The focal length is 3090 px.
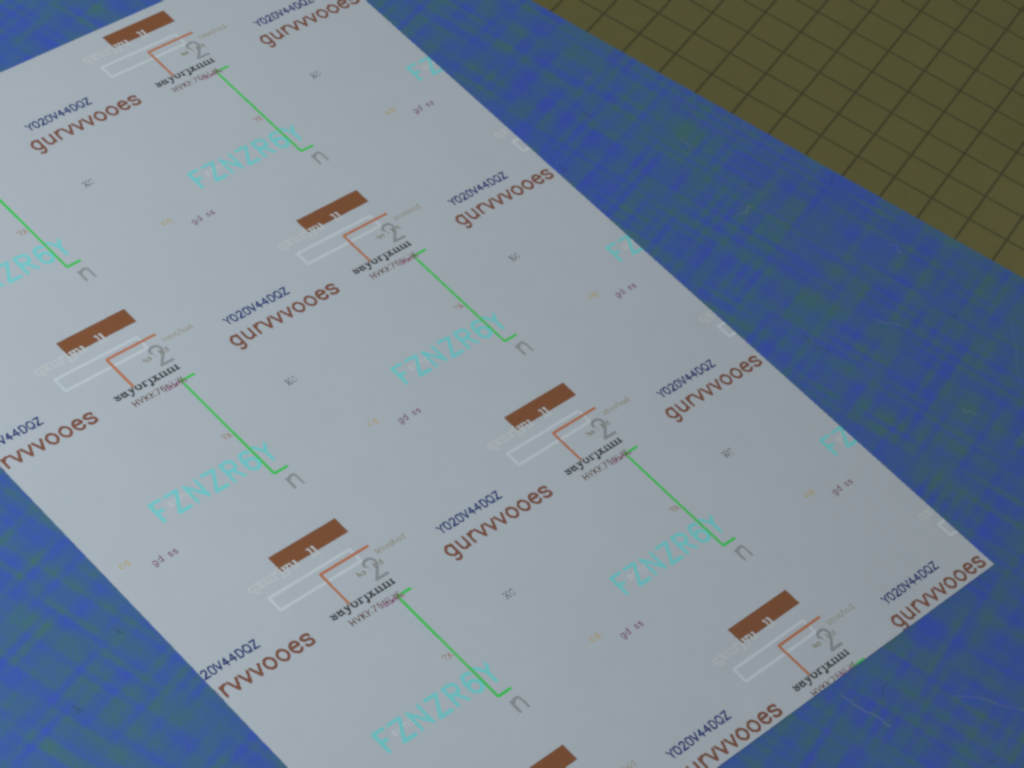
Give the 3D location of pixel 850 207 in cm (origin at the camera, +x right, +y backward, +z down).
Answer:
(10.4, -94.9, -5.4)

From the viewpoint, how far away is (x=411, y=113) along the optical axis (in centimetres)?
93.1

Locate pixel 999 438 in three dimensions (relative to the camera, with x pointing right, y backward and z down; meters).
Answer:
(0.142, -0.898, 0.016)

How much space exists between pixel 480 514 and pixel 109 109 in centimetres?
17.3

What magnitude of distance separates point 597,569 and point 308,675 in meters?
0.091

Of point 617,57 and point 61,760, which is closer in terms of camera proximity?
point 61,760

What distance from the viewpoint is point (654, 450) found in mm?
863

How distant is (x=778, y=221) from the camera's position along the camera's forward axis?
0.937 m

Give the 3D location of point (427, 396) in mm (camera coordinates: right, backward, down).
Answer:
(-23, -856, 3)

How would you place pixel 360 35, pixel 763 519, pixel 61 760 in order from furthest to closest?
pixel 360 35
pixel 763 519
pixel 61 760

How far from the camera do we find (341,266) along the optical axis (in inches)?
34.71

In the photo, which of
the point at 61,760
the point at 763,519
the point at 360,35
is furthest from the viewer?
the point at 360,35

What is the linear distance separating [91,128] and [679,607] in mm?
224

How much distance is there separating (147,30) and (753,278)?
196 millimetres

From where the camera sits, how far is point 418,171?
915 mm

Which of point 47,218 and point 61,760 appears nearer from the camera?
point 61,760

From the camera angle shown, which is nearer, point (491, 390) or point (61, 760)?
point (61, 760)

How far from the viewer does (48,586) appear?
784mm

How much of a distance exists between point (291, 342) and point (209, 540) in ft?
0.251

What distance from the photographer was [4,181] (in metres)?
0.873

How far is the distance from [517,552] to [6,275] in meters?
0.161

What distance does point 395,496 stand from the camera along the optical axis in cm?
83.0

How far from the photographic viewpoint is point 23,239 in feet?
2.821
